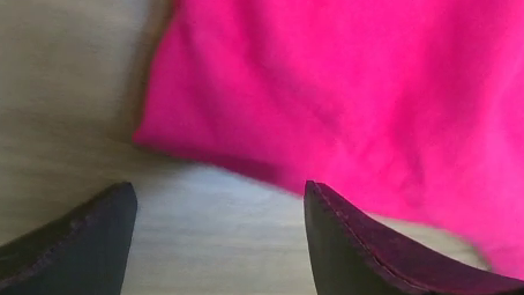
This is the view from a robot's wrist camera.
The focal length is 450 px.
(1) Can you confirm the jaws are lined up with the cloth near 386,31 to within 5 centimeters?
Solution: no
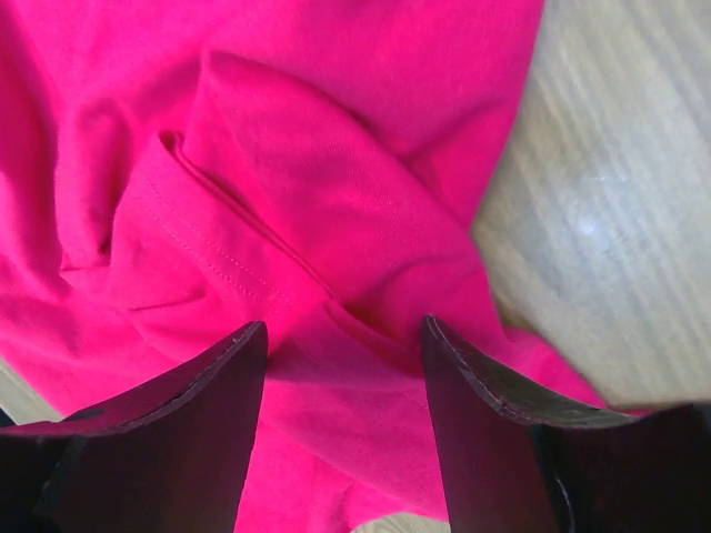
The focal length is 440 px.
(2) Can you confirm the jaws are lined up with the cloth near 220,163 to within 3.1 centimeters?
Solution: no
